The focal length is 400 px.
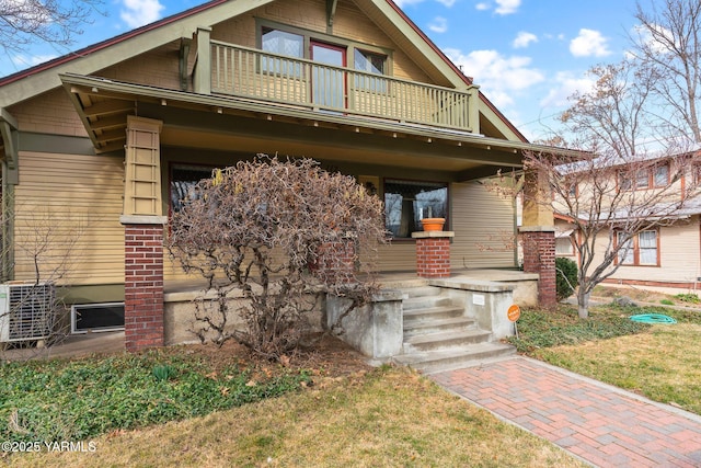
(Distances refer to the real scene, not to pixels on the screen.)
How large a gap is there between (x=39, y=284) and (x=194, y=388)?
138 inches

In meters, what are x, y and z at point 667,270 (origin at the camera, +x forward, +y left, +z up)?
(13.38, -10.67, -1.22)

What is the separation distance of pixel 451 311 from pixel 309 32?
668cm

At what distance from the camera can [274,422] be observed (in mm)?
3336

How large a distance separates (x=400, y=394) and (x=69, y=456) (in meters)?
2.74

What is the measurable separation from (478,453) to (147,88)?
17.4 feet

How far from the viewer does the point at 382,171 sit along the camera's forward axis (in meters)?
9.30

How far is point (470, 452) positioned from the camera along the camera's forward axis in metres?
2.94

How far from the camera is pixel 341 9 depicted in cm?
911

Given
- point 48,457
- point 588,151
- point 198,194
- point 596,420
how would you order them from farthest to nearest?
point 588,151
point 198,194
point 596,420
point 48,457

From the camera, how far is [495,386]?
4273 millimetres

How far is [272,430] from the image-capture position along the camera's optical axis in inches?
126

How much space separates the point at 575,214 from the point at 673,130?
1404 centimetres

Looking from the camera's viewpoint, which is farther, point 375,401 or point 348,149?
point 348,149

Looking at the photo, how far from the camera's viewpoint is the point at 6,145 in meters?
6.17

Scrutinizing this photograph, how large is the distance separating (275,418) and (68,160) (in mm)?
6089

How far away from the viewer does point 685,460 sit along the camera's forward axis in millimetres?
2857

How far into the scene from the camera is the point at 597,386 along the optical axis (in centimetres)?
430

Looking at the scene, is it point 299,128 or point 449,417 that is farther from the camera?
point 299,128

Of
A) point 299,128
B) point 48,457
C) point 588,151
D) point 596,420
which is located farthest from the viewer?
point 588,151

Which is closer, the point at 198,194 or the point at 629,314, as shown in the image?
the point at 198,194

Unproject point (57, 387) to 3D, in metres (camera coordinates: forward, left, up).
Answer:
(3.79, 2.80, -1.46)

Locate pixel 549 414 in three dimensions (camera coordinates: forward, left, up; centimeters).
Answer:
(360, -180, -163)
